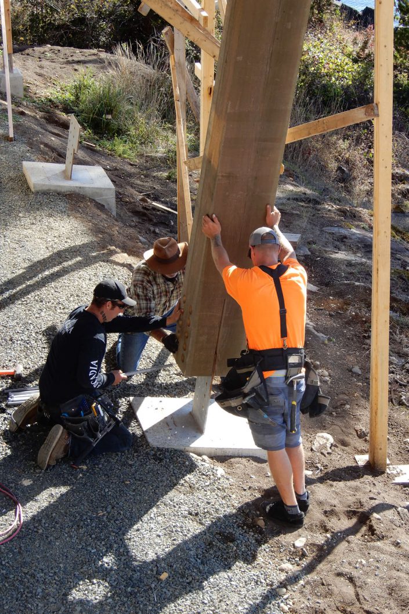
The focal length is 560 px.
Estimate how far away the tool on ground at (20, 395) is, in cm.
433.2
